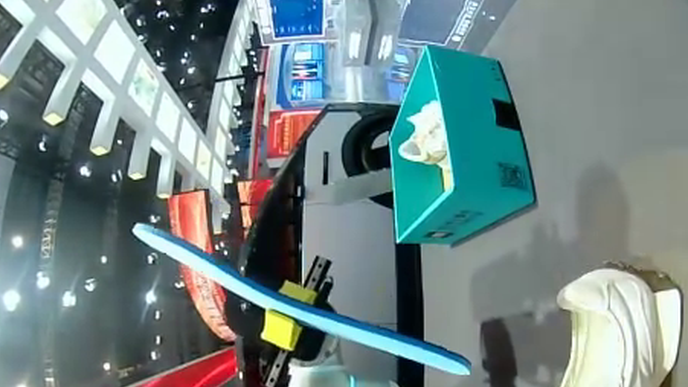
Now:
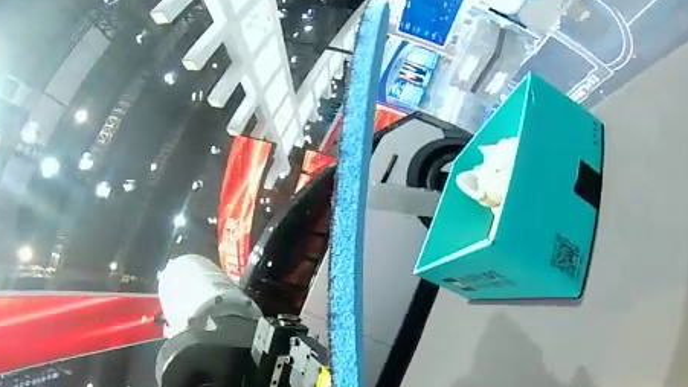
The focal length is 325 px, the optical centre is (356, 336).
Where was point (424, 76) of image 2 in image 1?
[317, 69]
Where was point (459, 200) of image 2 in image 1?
[408, 167]
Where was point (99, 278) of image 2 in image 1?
[100, 382]
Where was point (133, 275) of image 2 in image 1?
[129, 366]
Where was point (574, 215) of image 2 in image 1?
[504, 142]
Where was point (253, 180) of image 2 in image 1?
[201, 231]
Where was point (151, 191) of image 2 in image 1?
[112, 281]
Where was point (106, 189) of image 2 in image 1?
[71, 298]
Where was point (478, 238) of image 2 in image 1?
[439, 191]
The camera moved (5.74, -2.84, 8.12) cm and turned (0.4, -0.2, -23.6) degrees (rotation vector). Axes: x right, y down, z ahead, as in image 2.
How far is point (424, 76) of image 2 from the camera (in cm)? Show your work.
Same point in image 1: (317, 69)
Lens distortion: too large to triangulate
Estimated depth ≈ 493.7 cm
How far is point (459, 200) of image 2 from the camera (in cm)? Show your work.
Same point in image 1: (408, 167)
Lens distortion: too large to triangulate
Estimated depth ≈ 66.0 cm
